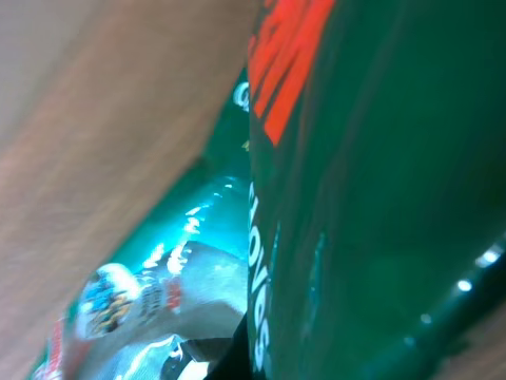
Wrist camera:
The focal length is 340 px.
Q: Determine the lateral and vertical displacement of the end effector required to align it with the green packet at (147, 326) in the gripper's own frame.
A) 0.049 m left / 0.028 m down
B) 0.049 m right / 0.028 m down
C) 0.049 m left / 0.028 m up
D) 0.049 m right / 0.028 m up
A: A
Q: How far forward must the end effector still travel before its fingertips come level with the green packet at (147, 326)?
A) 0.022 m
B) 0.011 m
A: A
